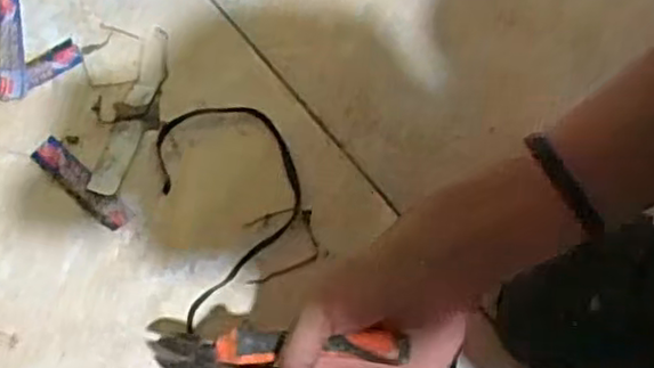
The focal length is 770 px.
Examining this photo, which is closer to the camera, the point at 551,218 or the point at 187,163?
the point at 551,218

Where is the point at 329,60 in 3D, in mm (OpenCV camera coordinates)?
(2, -98, 612)

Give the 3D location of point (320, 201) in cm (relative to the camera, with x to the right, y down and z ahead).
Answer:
(-0.5, 1.3, 57.4)

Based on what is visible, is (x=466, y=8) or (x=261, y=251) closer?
(x=261, y=251)

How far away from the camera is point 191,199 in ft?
1.859

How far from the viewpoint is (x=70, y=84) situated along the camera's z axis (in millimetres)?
595

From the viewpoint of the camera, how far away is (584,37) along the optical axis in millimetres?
622

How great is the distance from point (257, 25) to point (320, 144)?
112 mm

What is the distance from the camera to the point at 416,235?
424 mm

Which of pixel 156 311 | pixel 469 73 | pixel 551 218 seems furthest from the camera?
pixel 469 73

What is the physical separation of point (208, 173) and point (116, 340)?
137 millimetres

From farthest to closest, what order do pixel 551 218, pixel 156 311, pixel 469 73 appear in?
pixel 469 73 > pixel 156 311 > pixel 551 218

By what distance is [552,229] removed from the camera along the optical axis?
0.427 metres

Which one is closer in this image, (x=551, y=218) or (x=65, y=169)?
(x=551, y=218)

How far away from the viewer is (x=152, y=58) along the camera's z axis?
1.986 feet

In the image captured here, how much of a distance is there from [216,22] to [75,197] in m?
0.181

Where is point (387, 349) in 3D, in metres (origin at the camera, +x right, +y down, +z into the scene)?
(0.033, 0.090, 0.424)

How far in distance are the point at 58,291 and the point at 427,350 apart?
0.886 feet

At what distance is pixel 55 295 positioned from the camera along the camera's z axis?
545mm

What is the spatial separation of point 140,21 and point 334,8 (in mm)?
159

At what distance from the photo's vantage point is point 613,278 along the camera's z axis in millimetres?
517

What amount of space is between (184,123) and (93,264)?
12.7 cm

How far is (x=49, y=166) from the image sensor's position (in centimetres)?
57.0
